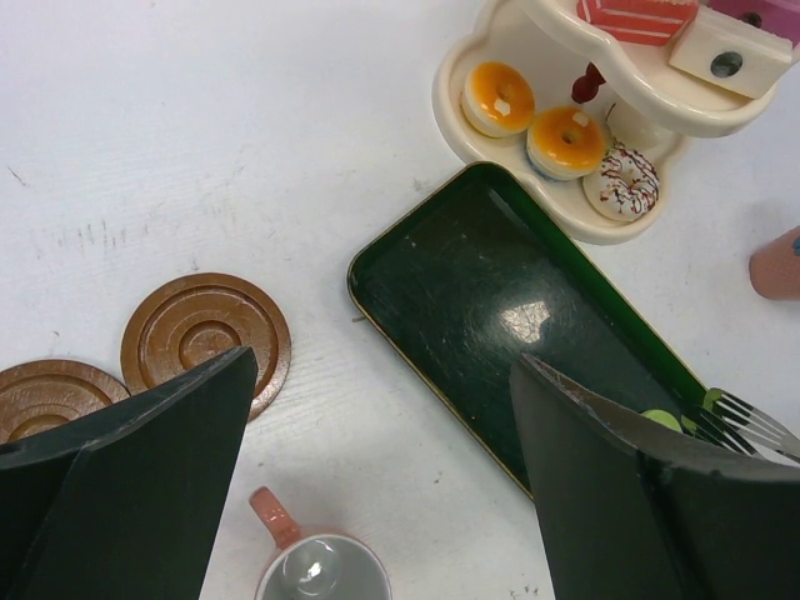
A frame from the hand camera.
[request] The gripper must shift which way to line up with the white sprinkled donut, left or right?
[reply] Right
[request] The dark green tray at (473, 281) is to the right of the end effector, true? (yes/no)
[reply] Yes
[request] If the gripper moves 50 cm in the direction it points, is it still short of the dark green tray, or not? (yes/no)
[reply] No
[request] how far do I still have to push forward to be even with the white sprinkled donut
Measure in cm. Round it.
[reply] 27 cm
